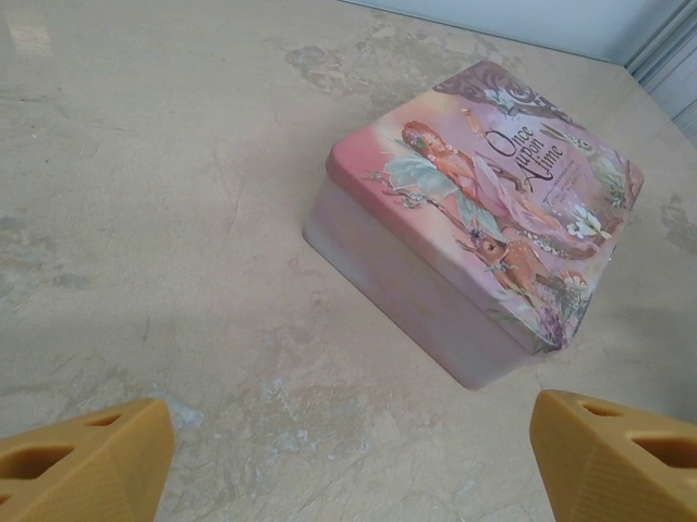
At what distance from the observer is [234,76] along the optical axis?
15.63 inches

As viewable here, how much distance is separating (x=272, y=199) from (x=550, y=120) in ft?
0.82

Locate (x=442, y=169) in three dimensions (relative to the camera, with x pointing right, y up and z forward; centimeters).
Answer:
(6.4, 6.0, 27.8)

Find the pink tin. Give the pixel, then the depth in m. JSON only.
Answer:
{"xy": [479, 227], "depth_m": 0.258}

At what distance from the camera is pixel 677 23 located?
73.9 cm

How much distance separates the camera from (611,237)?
0.30 m

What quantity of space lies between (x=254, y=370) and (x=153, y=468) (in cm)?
17.1

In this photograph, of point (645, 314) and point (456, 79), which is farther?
point (645, 314)

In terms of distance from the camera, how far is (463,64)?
0.56 m

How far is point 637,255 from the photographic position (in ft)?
1.49

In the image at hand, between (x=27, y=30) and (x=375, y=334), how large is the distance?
0.37 metres

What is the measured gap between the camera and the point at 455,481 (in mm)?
258

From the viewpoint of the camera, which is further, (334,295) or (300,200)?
(300,200)

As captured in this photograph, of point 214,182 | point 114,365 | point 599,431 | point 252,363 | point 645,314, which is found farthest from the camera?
point 645,314

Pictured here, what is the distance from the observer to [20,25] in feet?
1.13

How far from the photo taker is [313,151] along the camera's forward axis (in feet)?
1.23

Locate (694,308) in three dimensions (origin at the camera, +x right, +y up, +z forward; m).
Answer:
(0.361, -0.049, 0.437)

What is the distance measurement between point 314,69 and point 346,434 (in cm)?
36.2
